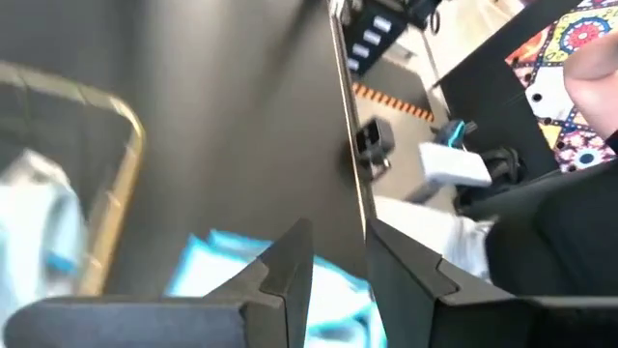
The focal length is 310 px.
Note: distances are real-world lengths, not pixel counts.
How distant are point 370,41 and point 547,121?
5.788ft

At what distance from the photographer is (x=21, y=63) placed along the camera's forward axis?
10.83 inches

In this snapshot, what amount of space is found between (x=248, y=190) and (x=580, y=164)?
2.153 m

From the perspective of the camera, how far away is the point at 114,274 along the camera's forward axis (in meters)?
0.236

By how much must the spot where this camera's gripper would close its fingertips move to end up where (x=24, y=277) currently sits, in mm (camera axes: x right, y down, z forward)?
(-151, 30, 43)

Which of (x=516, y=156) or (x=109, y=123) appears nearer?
(x=109, y=123)

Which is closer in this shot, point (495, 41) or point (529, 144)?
point (529, 144)

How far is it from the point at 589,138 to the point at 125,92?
2265 mm

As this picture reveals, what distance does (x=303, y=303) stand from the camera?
81 millimetres

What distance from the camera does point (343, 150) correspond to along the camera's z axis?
429 millimetres

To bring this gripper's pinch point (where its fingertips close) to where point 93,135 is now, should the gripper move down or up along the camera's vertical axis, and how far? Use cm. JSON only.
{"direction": "up", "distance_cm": 5.6}

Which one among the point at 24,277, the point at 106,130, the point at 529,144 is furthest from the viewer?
the point at 529,144

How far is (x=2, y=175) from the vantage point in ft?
0.607

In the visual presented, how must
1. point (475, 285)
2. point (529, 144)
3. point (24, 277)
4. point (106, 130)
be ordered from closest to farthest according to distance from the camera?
point (475, 285) < point (24, 277) < point (106, 130) < point (529, 144)

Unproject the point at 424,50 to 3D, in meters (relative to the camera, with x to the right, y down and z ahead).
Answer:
(1.110, -1.244, 3.063)

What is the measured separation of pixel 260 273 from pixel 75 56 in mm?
352

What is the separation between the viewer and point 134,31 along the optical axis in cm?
35.3

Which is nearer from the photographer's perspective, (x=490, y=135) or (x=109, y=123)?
(x=109, y=123)

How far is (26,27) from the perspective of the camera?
0.962ft

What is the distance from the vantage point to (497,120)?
221.9 centimetres

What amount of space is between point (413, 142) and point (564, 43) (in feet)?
3.504

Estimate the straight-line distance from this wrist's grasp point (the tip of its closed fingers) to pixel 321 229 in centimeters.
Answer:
24.4

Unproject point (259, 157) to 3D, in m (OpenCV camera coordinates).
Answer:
(-0.059, -0.023, 0.355)

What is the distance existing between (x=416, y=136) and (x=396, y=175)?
1.569 ft

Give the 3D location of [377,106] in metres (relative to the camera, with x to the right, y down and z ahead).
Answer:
(0.455, -0.488, 2.174)

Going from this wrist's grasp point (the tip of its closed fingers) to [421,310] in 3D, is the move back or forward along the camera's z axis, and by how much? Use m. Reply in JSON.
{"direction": "back", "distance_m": 0.045}

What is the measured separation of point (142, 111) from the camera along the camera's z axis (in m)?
0.311
